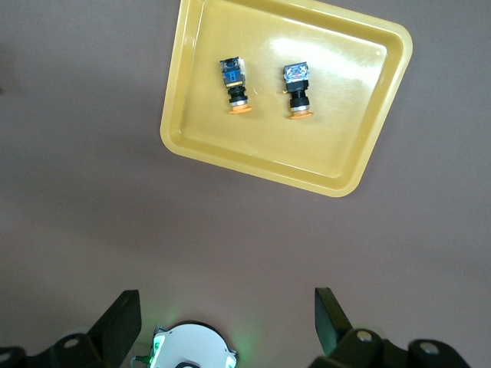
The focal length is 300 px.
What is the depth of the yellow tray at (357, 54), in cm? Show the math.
Real size ≈ 33.0 cm
Opposite edges: (171, 57), (386, 115)
Size in the image = √((386 − 171)² + (115 − 57)²) = 223 px
Distance = focal length × real size / size in the image = 300 × 33.0 / 223 = 44.4 cm
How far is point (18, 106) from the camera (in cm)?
51.8
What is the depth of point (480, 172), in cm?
47.5
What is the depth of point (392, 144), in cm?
47.5
